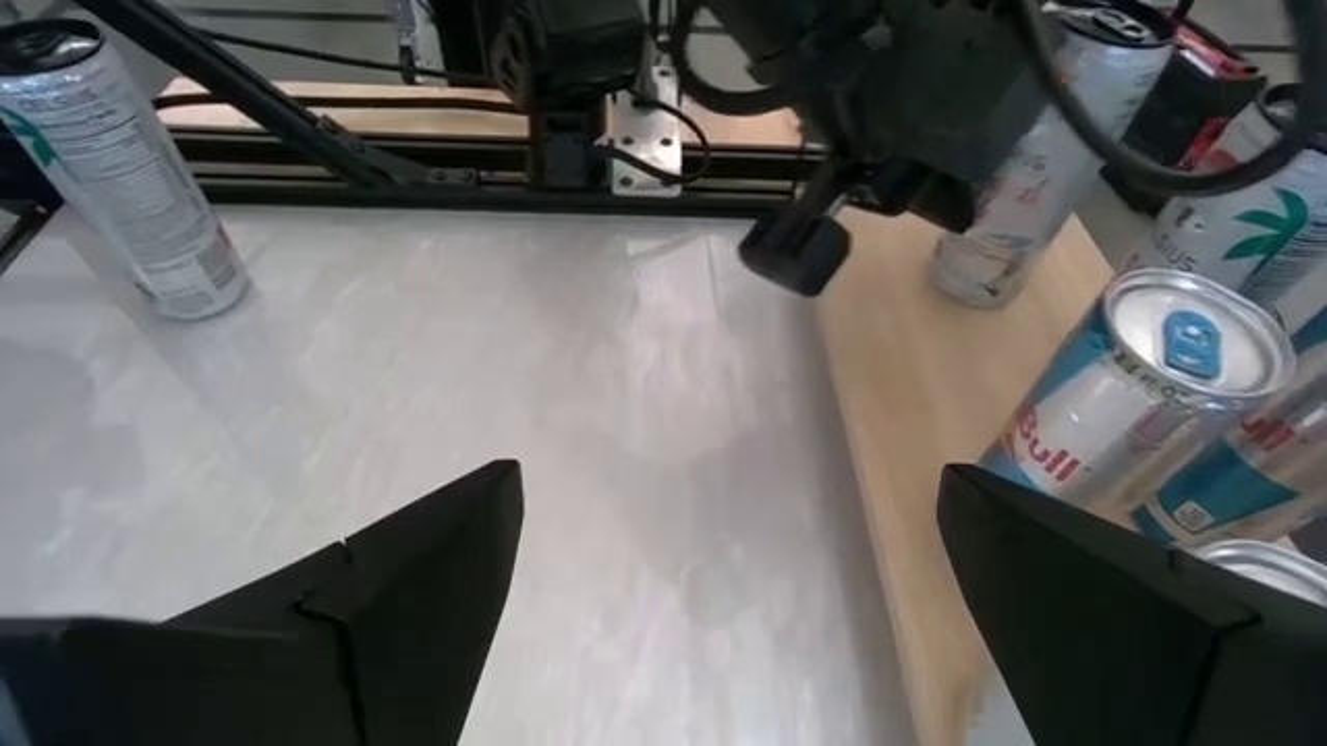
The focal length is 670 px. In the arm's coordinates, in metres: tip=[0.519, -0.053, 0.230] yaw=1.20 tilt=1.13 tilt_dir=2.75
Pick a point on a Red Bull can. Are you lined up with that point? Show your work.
Red Bull can: pixel (1162, 394)
Spot straight below the gripper: below the image
Offset right in the image: about 0.137 m
Offset up in the image: about 0.069 m
Image right, in the arm's axes = (cos(yaw), sin(yaw)) = (cos(1.20), sin(1.20)) = (0.362, 0.932)
Image up, in the arm's axes = (-sin(yaw), cos(yaw)) = (-0.932, 0.362)
Move = offset right * image right + offset up * image up = 0.137 * (0.362, 0.932) + 0.069 * (-0.932, 0.362) = (-0.015, 0.153) m
New position = tip + move = (0.519, -0.053) + (-0.015, 0.153) = (0.504, 0.100) m
Distance to move = sqrt((-0.015)^2 + 0.153^2) = 0.154 m
Lined up (within 0.02 m)? 0.154 >= 0.02, so no
